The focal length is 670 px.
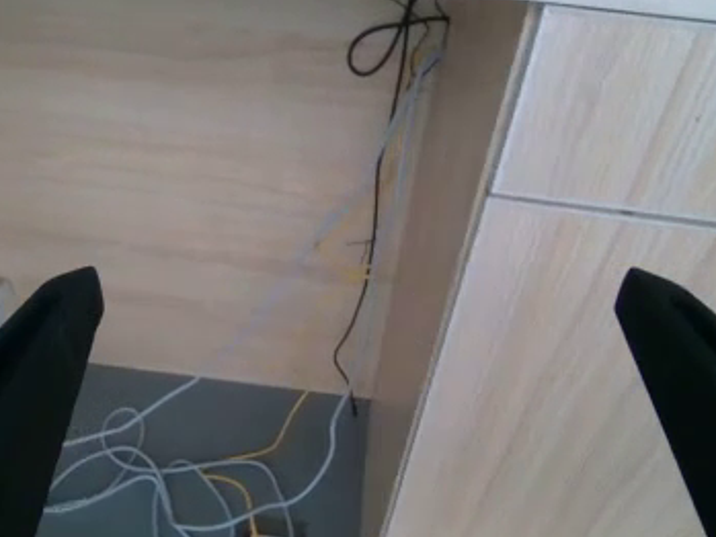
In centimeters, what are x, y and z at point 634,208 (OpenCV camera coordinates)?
(18.2, -3.9, 46.9)

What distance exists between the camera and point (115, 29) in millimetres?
890

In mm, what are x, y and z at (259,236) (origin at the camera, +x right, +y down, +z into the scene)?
(-157, -47, 1077)

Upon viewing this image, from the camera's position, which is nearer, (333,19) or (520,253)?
(520,253)

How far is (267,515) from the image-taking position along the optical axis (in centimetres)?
109.6

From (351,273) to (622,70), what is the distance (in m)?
0.731

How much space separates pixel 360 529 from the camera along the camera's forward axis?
108.0 centimetres

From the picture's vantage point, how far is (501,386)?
0.587m

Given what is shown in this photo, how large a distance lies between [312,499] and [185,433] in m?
0.256

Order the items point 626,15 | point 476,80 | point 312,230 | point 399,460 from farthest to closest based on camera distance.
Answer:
point 312,230 > point 399,460 > point 476,80 > point 626,15

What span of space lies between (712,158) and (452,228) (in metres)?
0.193

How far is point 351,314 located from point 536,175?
73.6 cm

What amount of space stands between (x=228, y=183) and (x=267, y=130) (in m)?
0.109

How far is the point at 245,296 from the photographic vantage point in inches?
45.51

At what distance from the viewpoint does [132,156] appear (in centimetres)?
100.3

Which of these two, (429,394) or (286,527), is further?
(286,527)

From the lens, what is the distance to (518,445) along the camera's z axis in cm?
63.8

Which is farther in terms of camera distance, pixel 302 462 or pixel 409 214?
pixel 302 462

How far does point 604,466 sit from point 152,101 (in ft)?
2.388

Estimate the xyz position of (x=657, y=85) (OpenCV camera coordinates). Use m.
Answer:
(0.172, -0.105, 0.416)

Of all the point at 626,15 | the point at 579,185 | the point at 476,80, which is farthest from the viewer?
the point at 476,80

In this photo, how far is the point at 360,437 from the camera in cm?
121.0

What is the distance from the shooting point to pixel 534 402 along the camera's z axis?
598mm
